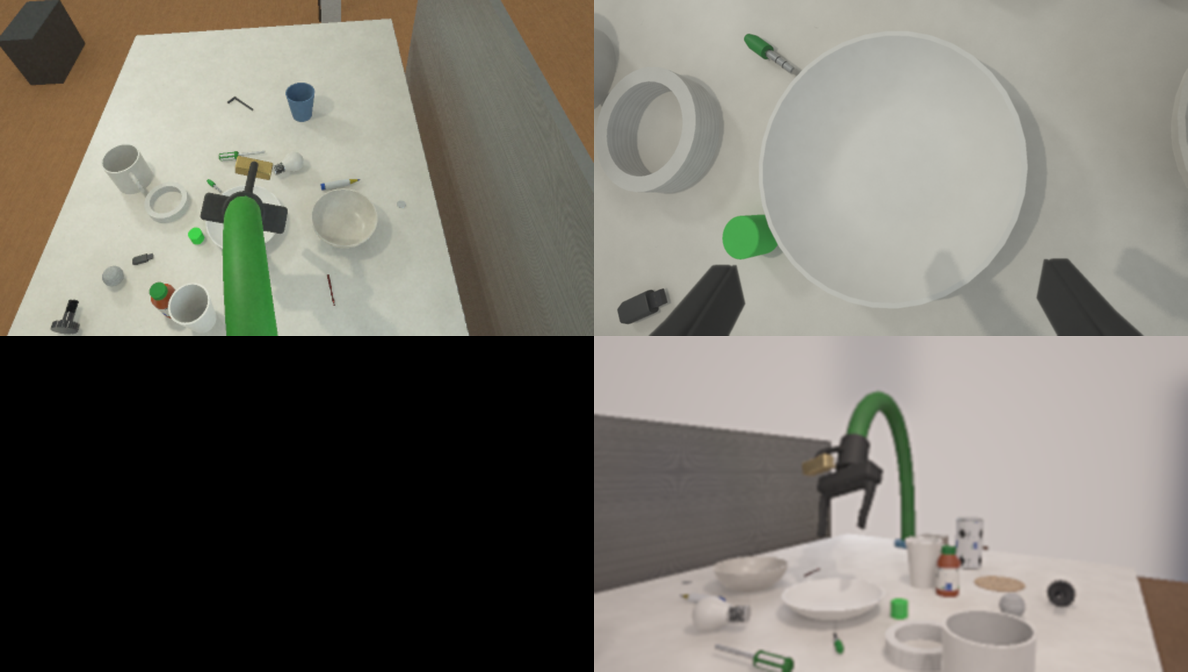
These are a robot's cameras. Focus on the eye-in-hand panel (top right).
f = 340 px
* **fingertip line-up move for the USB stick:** left 19.6 centimetres; down 13.1 centimetres
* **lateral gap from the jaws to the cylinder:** left 9.5 centimetres
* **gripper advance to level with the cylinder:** 11.3 centimetres
